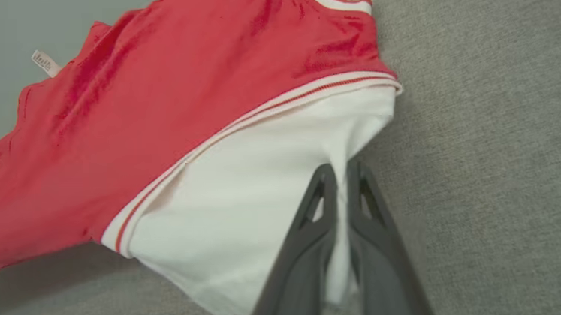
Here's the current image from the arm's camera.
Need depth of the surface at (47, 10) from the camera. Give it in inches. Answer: 33.6 in
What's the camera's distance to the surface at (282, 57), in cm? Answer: 22.9 cm
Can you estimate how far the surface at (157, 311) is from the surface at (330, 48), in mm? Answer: 183 mm
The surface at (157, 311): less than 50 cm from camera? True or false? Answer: True
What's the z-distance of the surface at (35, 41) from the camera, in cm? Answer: 93.0 cm
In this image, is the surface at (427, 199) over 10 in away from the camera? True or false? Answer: False
